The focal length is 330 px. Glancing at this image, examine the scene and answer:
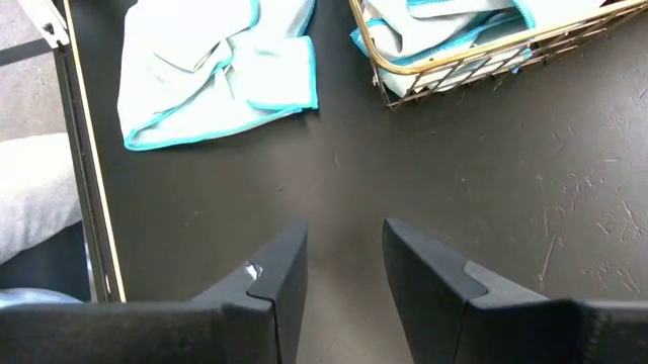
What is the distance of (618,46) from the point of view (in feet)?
0.985

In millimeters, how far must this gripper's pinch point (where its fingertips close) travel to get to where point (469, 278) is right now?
47

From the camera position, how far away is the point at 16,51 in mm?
1304

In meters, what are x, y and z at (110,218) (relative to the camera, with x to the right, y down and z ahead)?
(-0.204, 0.035, 0.314)

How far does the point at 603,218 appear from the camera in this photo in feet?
0.917

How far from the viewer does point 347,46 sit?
32.2 centimetres

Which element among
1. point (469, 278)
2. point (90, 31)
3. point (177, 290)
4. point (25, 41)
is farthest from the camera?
point (25, 41)

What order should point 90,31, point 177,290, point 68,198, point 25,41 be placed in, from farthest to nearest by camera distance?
point 25,41 → point 68,198 → point 90,31 → point 177,290

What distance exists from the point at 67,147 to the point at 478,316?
0.777 meters

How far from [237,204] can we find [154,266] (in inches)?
3.77

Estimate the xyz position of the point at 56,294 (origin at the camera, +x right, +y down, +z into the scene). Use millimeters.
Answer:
(-518, 218, 632)

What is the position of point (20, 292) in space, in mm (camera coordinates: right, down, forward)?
(-572, 209, 617)

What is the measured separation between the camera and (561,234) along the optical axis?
0.281 meters

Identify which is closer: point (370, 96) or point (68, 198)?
point (370, 96)

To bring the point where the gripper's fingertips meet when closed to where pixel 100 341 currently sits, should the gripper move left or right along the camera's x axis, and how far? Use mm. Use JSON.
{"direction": "left", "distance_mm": 34}

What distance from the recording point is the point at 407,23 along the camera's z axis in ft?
0.791

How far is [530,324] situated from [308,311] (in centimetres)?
26.4

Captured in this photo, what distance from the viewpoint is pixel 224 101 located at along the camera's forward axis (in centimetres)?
30.8

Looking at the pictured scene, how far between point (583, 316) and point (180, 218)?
1.044 feet

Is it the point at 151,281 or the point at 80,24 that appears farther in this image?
the point at 80,24

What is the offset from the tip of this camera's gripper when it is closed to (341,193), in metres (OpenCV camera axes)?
(0.006, -0.008, 0.192)

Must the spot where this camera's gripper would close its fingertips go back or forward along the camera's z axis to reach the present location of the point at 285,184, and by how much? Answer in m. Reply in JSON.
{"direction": "forward", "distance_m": 0.197}

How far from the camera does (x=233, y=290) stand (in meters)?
0.061

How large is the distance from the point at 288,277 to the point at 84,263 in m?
0.760

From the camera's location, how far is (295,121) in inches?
12.40

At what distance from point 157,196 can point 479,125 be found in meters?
0.309
